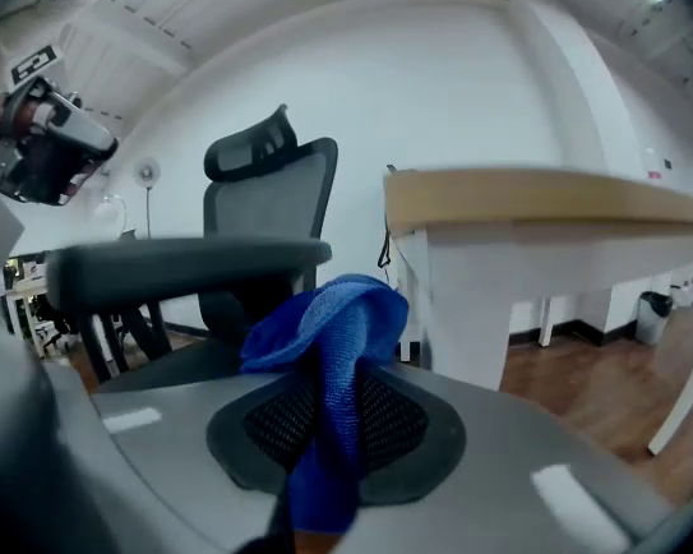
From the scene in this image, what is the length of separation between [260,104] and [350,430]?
1.628 metres

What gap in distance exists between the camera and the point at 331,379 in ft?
0.319

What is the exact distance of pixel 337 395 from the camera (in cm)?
9.6

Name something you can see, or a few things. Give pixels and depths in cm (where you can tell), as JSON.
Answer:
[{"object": "light wooden desk", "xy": [549, 199]}, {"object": "dark armrest", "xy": [180, 271]}, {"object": "cloth", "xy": [340, 322], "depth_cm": 10.1}]

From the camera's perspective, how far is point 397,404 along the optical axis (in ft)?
0.235

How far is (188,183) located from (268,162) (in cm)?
141.5

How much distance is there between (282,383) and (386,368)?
0.165ft

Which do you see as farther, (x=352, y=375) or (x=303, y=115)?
(x=303, y=115)

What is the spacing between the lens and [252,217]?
1.534 feet

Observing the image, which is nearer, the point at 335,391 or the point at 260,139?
the point at 335,391

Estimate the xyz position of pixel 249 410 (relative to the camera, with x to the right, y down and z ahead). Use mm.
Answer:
(-33, 46, 55)

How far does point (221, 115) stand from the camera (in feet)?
3.400

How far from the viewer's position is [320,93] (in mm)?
874

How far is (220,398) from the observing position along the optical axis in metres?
0.057

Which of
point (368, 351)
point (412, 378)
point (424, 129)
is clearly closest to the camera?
point (412, 378)

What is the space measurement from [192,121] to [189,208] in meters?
0.792

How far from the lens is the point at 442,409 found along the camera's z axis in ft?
0.186

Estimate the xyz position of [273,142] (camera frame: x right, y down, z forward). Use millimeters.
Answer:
(-185, -341, 411)
